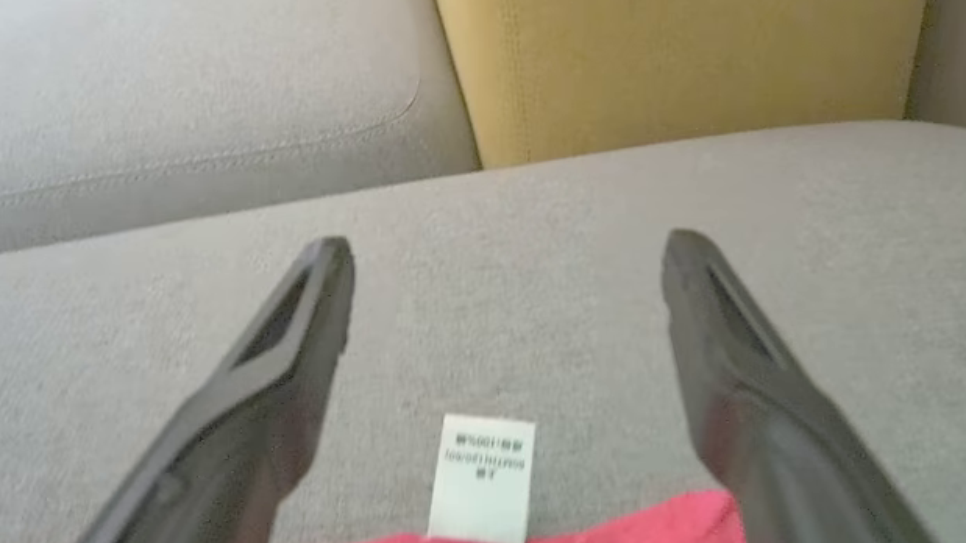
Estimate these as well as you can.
1. Width across the white care label located at x=478, y=512, please.
2.5 cm
2. Estimate depth: the white care label located at x=478, y=512.
20.1 cm
